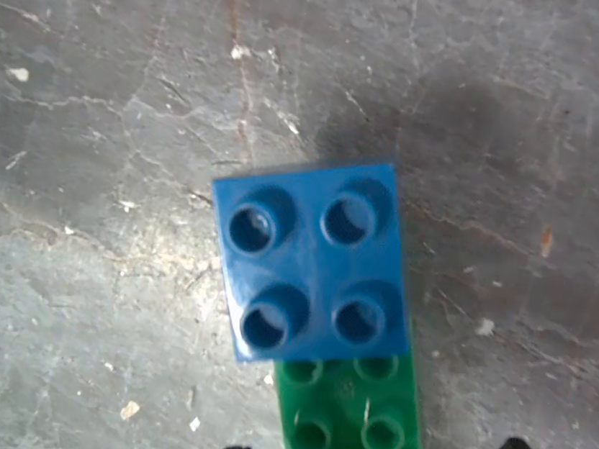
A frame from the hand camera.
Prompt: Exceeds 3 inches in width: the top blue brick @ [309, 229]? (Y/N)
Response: N

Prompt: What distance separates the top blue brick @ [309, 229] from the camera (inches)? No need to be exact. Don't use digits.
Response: Three inches

